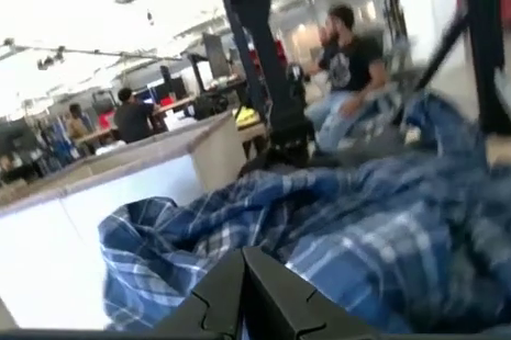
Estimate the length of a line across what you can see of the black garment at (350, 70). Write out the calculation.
True size: about 32.7 cm
Edges: (350, 44), (350, 90)
Size in the image = 90 - 44 = 46 px
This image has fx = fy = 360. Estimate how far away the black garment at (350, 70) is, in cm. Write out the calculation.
Depth = focal length * true size / size in the image = 360 * 32.7 / 46 = 255.9 cm
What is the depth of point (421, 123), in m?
0.39
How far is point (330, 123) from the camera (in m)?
2.52
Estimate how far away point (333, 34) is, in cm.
275.9
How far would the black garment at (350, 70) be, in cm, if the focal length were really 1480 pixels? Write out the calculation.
Depth = focal length * true size / size in the image = 1480 * 32.7 / 46 = 1052.1 cm
